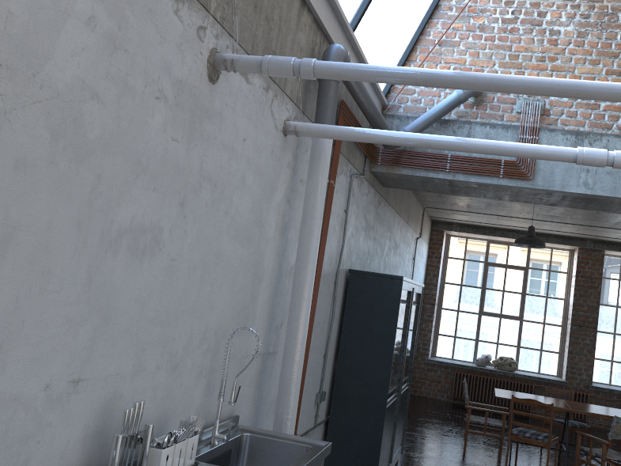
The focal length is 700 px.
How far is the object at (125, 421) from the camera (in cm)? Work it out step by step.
Edge pixels: (128, 408), (124, 435)
Actual span ≈ 11.0 cm
Span in the image = √((128 - 124)² + (435 - 408)²) = 27 px
Depth = focal length · actual span / span in the image = 700 · 11.0 / 27 = 285.2 cm
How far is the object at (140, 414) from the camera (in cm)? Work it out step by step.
Edge pixels: (142, 400), (135, 432)
Actual span ≈ 13.6 cm
Span in the image = √((142 - 135)² + (432 - 400)²) = 33 px
Depth = focal length · actual span / span in the image = 700 · 13.6 / 33 = 288.5 cm
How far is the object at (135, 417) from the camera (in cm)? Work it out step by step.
Edge pixels: (139, 401), (131, 435)
Actual span ≈ 14.2 cm
Span in the image = √((139 - 131)² + (435 - 401)²) = 35 px
Depth = focal length · actual span / span in the image = 700 · 14.2 / 35 = 284.0 cm
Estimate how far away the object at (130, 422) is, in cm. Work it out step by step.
Edge pixels: (133, 403), (127, 436)
Actual span ≈ 13.1 cm
Span in the image = √((133 - 127)² + (436 - 403)²) = 34 px
Depth = focal length · actual span / span in the image = 700 · 13.1 / 34 = 269.7 cm
